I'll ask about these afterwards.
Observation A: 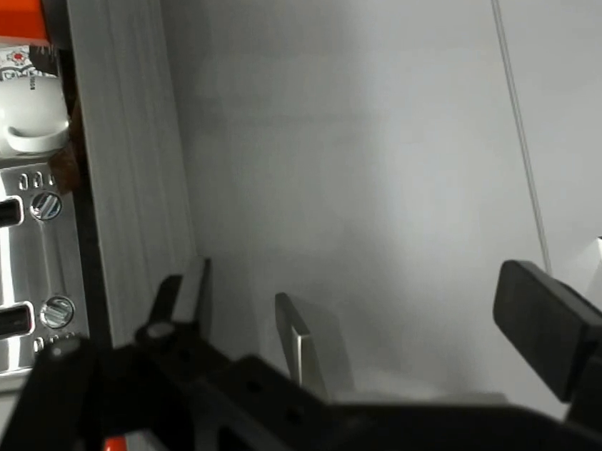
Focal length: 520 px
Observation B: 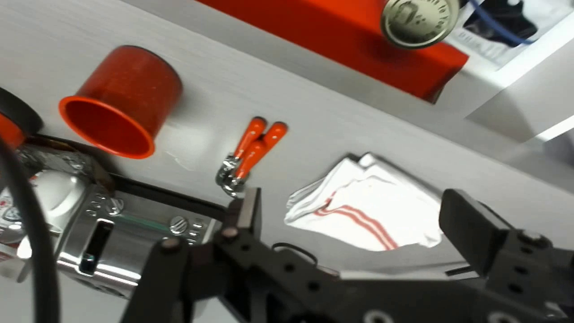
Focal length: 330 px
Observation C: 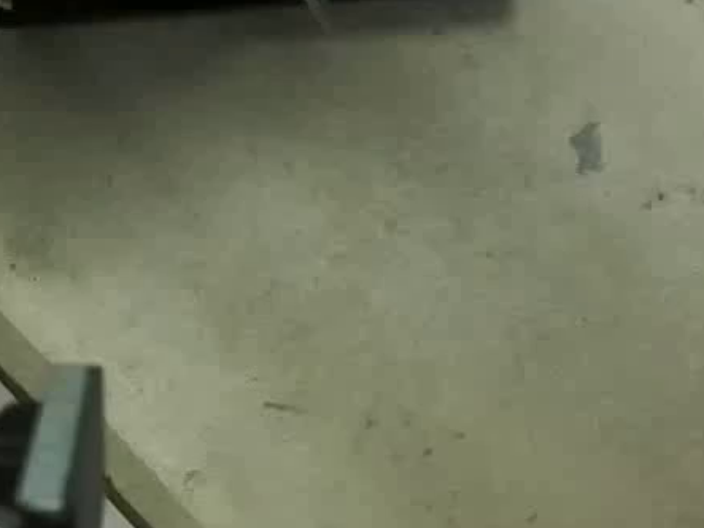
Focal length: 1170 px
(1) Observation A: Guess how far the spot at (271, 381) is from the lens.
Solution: around 93 millimetres
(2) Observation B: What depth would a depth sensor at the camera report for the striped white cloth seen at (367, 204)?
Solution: around 419 millimetres
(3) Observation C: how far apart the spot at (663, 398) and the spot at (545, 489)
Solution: around 163 millimetres
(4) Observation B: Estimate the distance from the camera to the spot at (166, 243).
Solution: around 105 millimetres
